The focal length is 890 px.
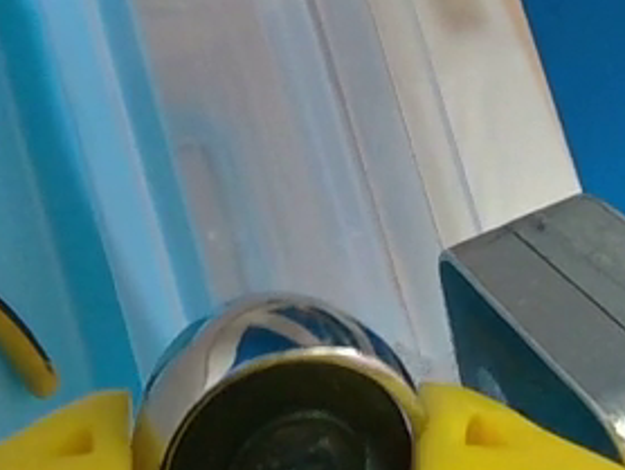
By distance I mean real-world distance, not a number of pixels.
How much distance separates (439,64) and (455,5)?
0.047 m

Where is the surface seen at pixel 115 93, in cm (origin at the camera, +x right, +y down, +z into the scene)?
(-6.9, -5.0, 30.4)

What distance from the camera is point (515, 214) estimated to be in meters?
0.689

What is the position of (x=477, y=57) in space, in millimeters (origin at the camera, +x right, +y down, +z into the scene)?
(126, -136, 671)

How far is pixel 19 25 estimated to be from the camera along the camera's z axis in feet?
1.184

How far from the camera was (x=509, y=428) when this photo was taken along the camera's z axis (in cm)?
8.7

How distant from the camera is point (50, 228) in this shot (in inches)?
14.54

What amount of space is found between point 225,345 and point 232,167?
0.415 m

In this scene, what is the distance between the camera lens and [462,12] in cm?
66.7

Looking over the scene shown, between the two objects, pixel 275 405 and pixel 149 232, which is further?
pixel 149 232

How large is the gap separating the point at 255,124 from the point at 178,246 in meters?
0.206

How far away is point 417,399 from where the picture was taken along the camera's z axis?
3.59 inches

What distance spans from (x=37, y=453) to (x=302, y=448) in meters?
0.025

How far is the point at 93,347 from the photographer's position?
0.373 metres

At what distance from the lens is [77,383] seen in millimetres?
367

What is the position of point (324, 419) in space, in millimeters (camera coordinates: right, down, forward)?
(1, 18, 89)

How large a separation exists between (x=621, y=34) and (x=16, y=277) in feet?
1.513

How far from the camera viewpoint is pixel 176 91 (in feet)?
1.532

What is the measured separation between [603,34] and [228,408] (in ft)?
1.985
